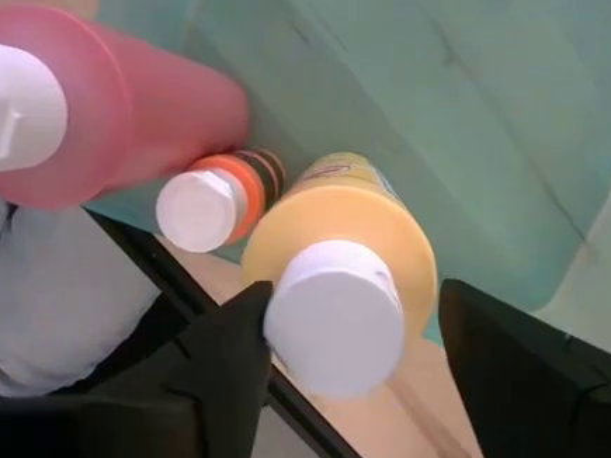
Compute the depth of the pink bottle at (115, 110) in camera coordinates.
11.0 centimeters

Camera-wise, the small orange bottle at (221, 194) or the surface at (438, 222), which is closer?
The small orange bottle at (221, 194)

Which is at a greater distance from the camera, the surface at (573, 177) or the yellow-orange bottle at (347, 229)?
The surface at (573, 177)

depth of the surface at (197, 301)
26.7 centimeters

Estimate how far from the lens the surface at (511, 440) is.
7.5 centimeters

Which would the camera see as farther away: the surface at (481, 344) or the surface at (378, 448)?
The surface at (378, 448)

